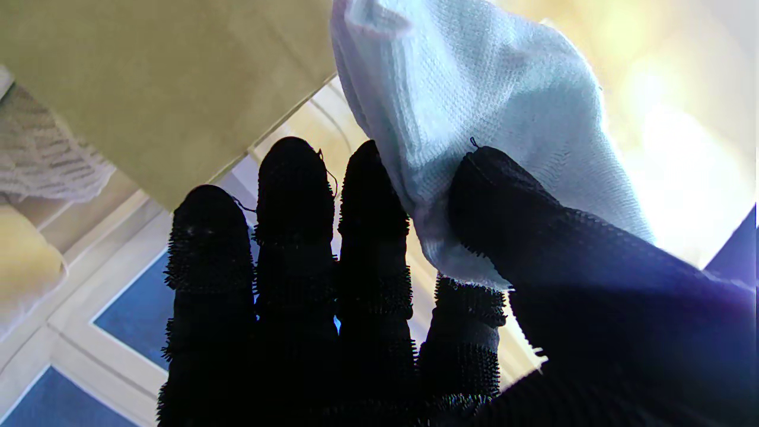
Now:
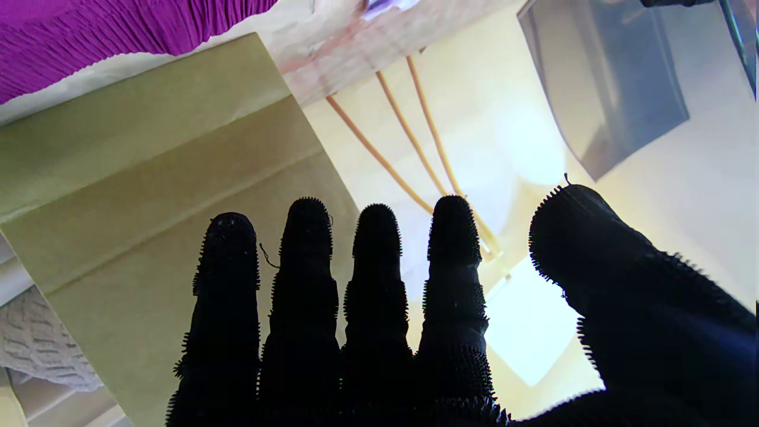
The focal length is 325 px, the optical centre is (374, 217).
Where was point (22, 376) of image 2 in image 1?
[18, 196]
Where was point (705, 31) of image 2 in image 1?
out of view
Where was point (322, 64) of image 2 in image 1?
out of view
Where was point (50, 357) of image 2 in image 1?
[39, 177]
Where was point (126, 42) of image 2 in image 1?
out of view
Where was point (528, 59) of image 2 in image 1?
out of view
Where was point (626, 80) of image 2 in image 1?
out of view
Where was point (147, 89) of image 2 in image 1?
out of view
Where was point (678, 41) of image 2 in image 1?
out of view
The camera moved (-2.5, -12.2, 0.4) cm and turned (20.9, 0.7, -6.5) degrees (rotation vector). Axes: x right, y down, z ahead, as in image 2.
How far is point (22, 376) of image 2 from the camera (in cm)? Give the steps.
Match in image 1: (18, 196)
Lens distortion: too large to triangulate
Depth ≈ 37.2 cm
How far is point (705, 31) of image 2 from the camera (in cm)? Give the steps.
Match in image 1: out of view, so can't triangulate
Depth ≈ 72.8 cm
